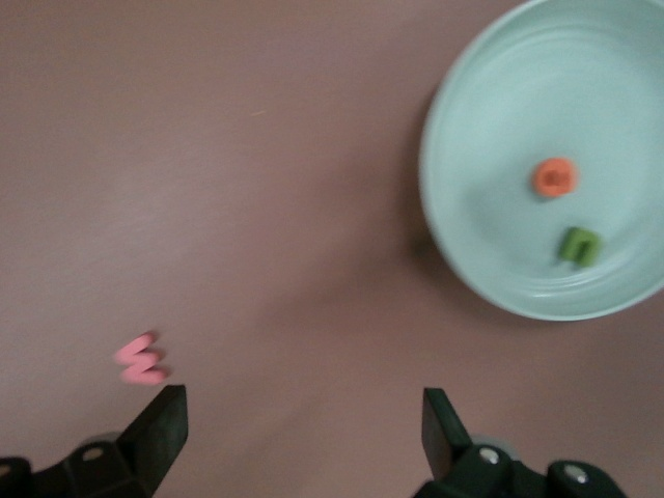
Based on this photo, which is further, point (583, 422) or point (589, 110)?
point (583, 422)

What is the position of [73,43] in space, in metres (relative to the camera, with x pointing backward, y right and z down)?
(-0.242, -0.159, -0.126)

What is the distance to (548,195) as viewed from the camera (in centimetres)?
26.0

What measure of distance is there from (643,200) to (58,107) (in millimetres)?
385

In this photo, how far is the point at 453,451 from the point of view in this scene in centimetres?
11.3

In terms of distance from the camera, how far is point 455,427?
4.65 inches

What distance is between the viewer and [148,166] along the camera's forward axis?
10.11 inches

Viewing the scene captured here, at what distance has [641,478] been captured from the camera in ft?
1.026

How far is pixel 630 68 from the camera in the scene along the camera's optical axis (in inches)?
9.83

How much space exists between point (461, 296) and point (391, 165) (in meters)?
0.103

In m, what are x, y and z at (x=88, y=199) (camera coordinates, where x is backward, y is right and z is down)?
(-0.259, -0.160, -0.033)

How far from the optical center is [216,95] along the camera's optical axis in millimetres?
251

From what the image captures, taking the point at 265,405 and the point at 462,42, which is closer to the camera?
the point at 462,42

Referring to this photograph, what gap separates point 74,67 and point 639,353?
1.417 feet

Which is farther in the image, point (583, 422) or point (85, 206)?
point (583, 422)

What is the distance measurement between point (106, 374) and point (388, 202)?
0.230 m

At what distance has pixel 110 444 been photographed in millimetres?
112
